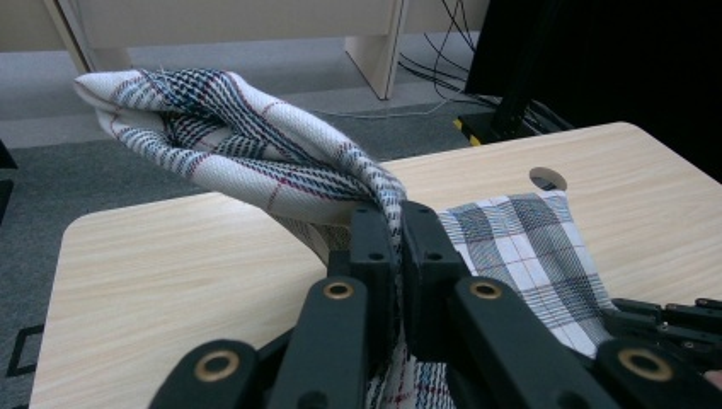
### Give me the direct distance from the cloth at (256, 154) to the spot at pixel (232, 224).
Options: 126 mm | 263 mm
263 mm

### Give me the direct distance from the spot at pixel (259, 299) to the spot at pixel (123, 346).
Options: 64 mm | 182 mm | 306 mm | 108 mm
108 mm

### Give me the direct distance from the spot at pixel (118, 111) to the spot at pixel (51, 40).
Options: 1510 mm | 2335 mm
1510 mm

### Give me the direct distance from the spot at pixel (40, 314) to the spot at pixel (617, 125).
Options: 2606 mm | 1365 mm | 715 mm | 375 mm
1365 mm

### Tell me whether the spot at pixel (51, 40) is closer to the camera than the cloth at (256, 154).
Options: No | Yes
No

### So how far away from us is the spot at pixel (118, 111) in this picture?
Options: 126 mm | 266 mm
126 mm

